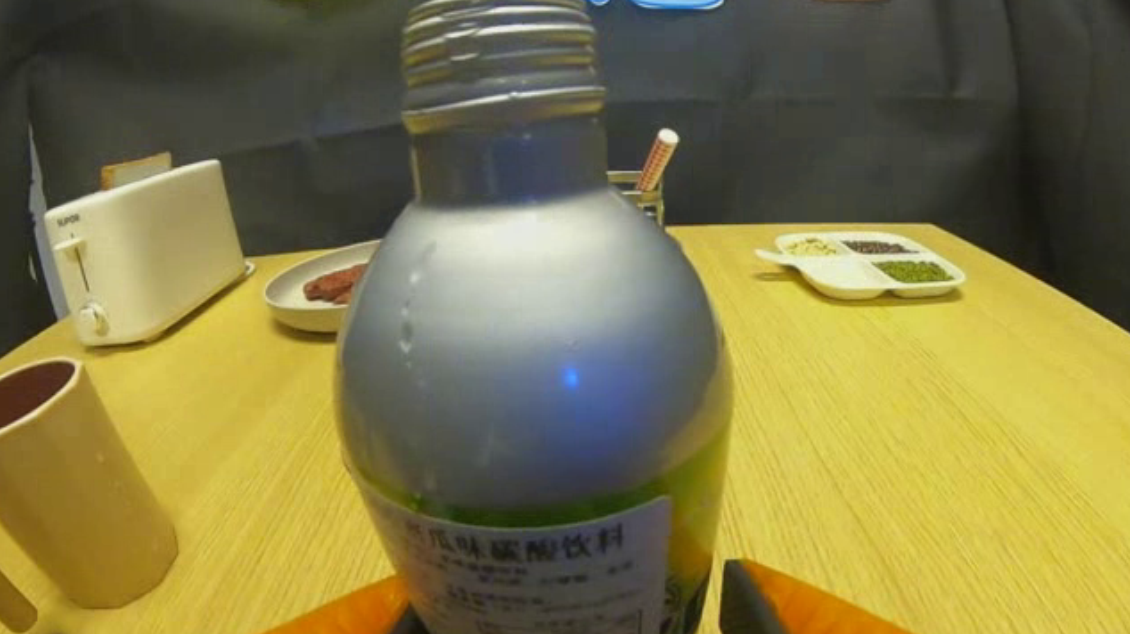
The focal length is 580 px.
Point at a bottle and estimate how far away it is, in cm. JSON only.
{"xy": [528, 355], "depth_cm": 7.1}
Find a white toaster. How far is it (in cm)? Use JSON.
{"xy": [139, 235], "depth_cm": 41.7}
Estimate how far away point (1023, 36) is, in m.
0.545
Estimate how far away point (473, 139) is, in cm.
7.4
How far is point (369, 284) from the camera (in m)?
0.082
